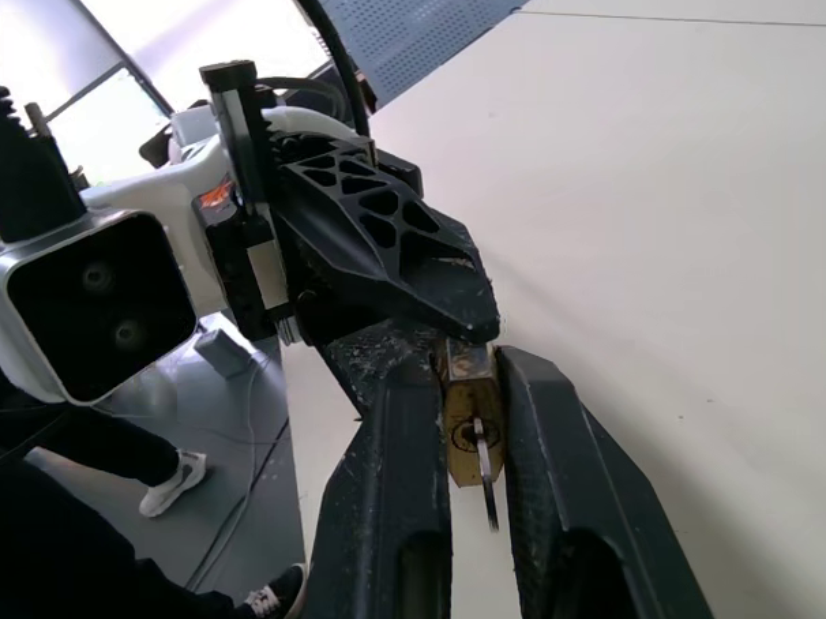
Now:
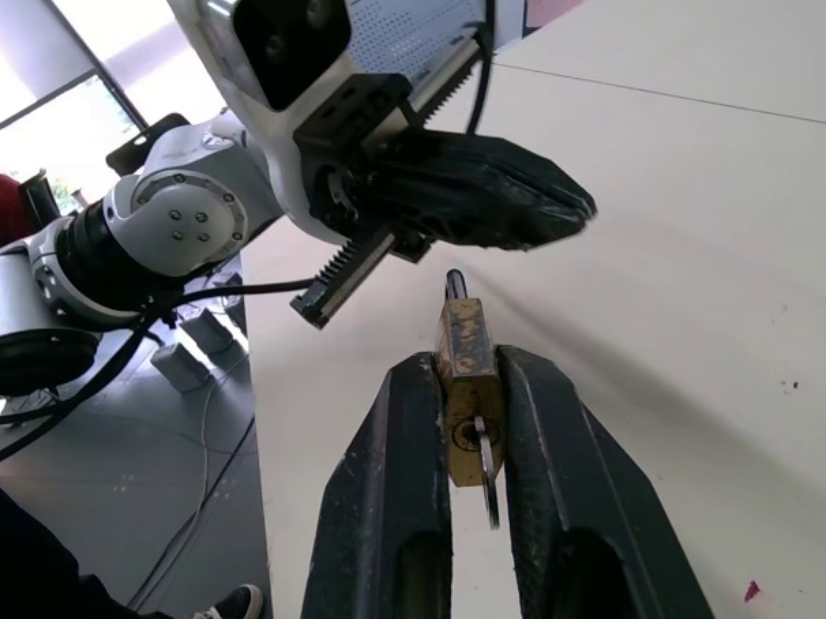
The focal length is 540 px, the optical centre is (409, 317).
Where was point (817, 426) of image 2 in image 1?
out of view
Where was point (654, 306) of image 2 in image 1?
[724, 265]
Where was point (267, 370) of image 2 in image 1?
[297, 357]
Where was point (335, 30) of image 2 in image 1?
moved
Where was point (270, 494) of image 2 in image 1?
[304, 486]
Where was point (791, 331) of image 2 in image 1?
out of view
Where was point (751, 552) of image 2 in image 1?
out of view
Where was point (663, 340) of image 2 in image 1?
[737, 303]
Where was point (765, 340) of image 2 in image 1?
out of view
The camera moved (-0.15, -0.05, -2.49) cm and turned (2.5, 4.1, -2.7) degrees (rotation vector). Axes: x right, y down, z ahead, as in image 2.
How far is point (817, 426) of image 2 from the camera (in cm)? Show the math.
In image 1: out of view, so can't triangulate
Depth ≈ 18.7 cm
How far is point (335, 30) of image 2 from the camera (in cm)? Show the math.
In image 1: it moved, so can't triangulate
Depth ≈ 16.4 cm
